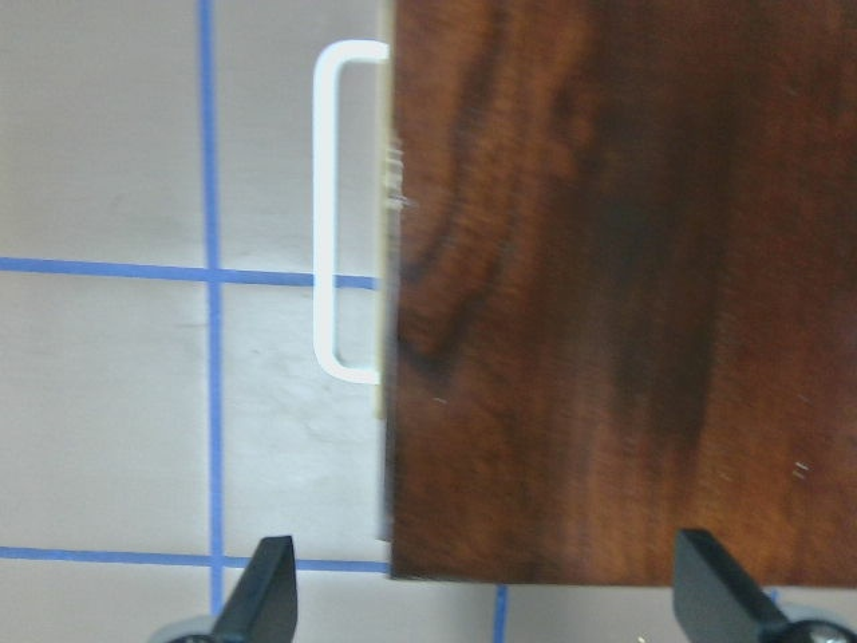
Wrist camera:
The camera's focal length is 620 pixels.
* **alignment offset from the gripper axis to the white handle located at <326, 287>:** Left: 4 inches / up: 2 inches.
* **the white handle located at <326, 287> along-axis offset from the jaw tips:** 13 inches.
